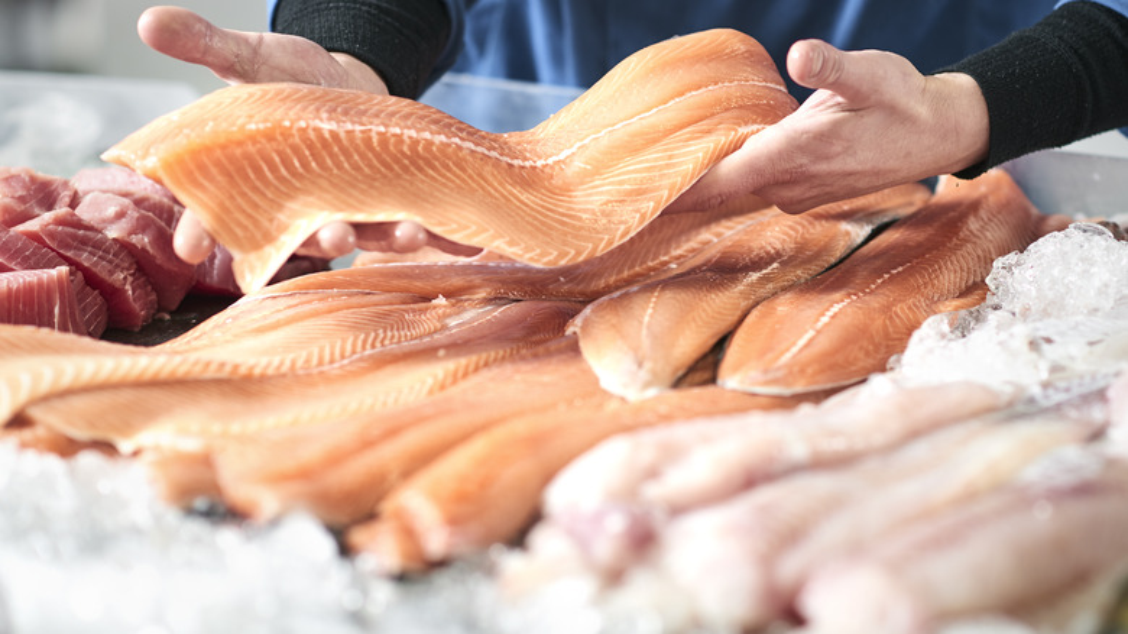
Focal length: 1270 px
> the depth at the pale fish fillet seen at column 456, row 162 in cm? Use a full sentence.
The picture puts the pale fish fillet seen at column 456, row 162 at a depth of 79.3 centimetres.
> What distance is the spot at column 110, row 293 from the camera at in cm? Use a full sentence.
The distance from the camera to the spot at column 110, row 293 is 91.7 centimetres.
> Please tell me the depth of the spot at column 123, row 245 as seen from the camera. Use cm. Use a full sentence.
In camera coordinates, the spot at column 123, row 245 has a depth of 94.5 centimetres.
